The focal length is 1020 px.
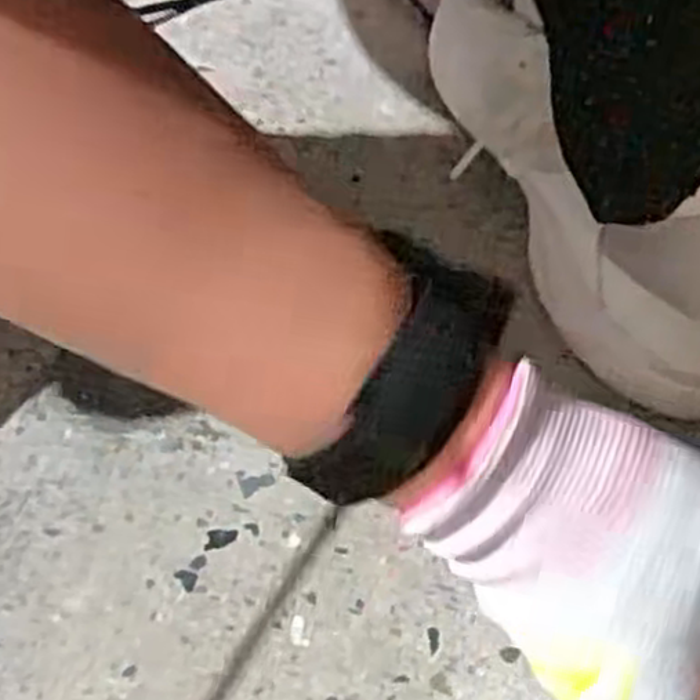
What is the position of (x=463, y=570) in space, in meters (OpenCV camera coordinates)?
(0.031, 0.060, 0.267)

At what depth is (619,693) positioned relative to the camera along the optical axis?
25.2cm

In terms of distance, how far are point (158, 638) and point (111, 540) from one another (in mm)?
46

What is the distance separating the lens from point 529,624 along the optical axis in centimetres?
27.2

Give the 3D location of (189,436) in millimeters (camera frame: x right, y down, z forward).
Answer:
(-65, 37, 420)

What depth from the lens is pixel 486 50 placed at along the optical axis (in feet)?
1.45

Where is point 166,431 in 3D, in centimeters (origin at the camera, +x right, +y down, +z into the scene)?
(-7.4, 3.5, 42.3)

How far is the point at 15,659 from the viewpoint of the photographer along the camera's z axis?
360 mm

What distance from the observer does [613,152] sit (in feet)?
1.17

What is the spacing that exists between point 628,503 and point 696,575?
0.03 m

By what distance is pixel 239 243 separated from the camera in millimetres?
238

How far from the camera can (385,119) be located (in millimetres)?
549

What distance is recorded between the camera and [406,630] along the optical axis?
36.4 cm

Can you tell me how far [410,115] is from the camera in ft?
1.79
